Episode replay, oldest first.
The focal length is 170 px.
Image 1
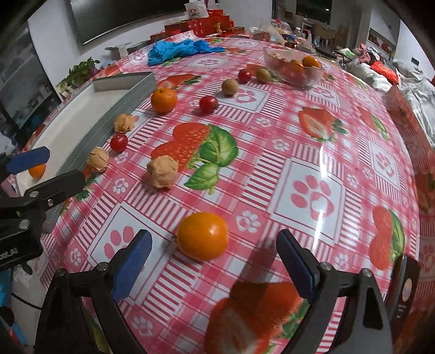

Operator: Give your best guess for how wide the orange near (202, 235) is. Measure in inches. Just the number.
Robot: 1.4
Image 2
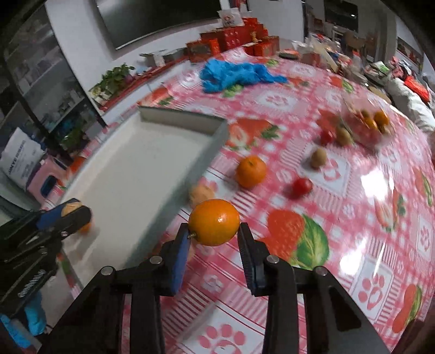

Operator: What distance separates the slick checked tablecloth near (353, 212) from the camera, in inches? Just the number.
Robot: 5.9
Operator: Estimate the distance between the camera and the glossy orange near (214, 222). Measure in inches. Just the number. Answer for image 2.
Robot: 4.1
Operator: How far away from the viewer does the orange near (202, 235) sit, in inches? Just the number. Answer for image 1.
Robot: 3.9
